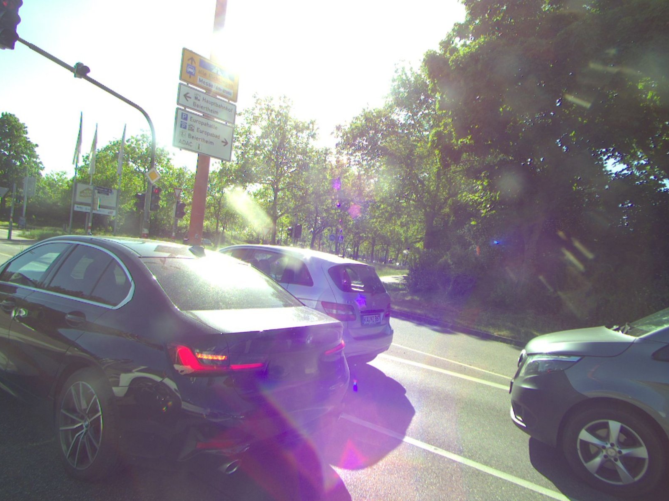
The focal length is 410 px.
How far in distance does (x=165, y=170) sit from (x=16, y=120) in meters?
31.7

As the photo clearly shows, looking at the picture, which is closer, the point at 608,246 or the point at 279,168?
the point at 608,246

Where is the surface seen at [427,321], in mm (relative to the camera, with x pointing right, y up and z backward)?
(2864, -2106, -12595)

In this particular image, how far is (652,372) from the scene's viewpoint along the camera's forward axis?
124 inches

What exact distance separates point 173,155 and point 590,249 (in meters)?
37.5

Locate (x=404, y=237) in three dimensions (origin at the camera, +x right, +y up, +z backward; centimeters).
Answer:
(1327, 224, -7706)

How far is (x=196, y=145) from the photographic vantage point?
13062 millimetres

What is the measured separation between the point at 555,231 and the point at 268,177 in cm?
2511

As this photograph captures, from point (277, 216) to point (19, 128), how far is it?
42855 millimetres

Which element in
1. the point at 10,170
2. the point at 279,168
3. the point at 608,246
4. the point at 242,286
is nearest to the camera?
the point at 242,286

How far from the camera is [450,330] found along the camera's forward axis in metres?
11.8

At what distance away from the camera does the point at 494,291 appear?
47.3ft

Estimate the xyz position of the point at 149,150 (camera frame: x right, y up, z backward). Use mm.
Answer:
(-17176, 8918, -38970)

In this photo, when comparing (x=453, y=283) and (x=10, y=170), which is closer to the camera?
(x=453, y=283)

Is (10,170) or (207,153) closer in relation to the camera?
(207,153)

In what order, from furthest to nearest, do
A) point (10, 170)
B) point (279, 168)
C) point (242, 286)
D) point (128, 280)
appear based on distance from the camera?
point (10, 170)
point (279, 168)
point (242, 286)
point (128, 280)

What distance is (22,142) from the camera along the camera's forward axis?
56.2 meters

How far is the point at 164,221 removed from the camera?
72.9 metres

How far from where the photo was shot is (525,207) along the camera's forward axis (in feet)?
43.1

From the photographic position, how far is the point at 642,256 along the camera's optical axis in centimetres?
1502

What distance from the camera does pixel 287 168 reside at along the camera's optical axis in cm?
3342

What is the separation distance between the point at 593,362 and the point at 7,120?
71.4m

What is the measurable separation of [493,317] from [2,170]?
201 ft
